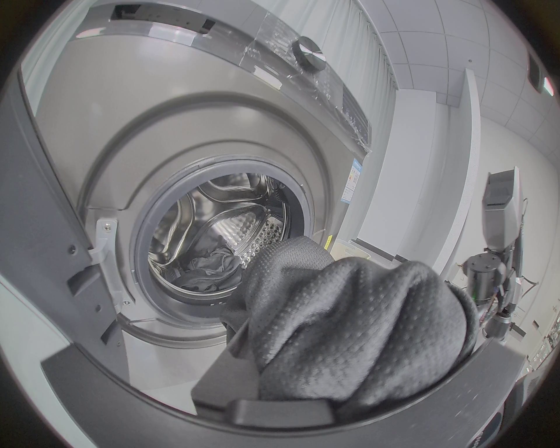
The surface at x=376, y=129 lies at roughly 58.1 in from the camera.
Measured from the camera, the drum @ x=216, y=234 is 20.7 in away.
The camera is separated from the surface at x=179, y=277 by 14.8 in.
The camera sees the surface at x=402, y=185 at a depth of 71.7 in.
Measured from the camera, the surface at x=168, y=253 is 16.4 in away.
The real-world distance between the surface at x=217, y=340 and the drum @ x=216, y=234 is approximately 13.7 in.
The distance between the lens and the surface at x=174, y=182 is 5.2 in.
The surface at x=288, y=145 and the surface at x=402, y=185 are 97.0 in apart.
